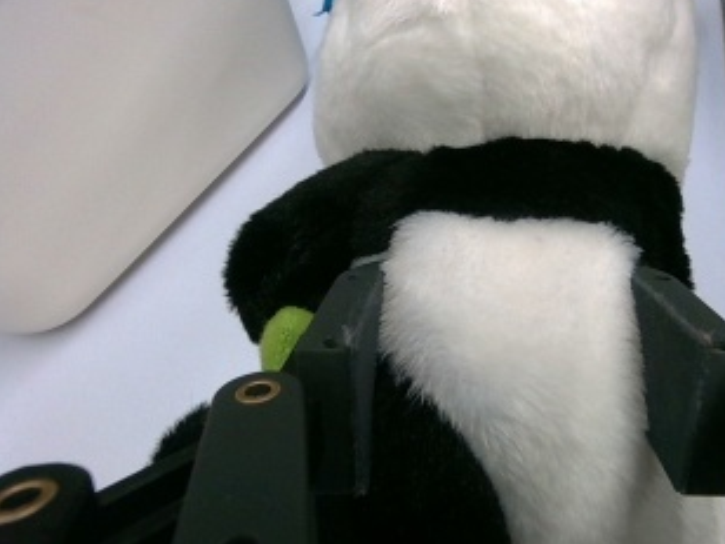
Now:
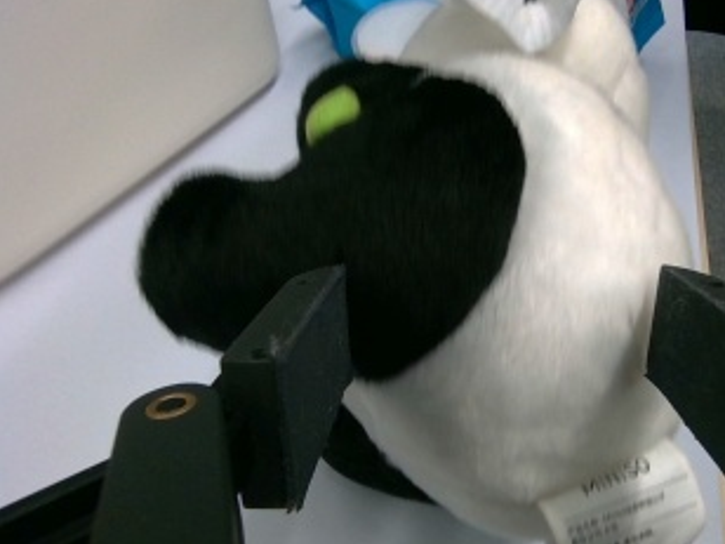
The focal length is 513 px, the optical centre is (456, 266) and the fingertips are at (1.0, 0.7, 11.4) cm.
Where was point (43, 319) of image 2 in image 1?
[120, 343]
